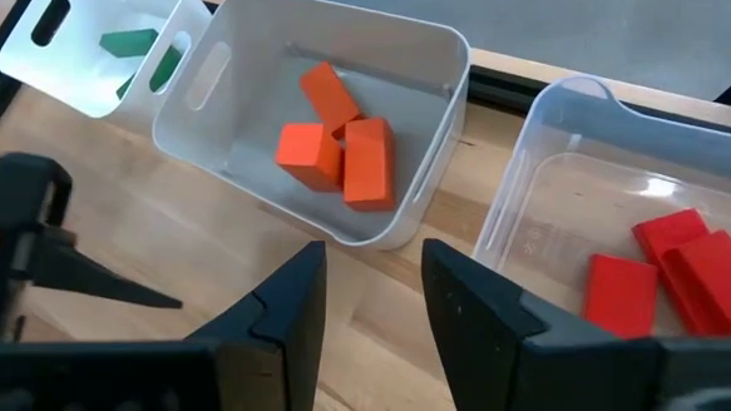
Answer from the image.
Q1. does the tool need to go right to center on the red block at pixel (623, 278)
A1. Yes

Q2. Would the hand remain short of the red block at pixel (623, 278) following a 70 mm forward move along its axis?
A2. Yes

Q3. Does the robot need to move its hand up or down, as its camera sees things, to point at the red block at pixel (623, 278)?
A3. Down

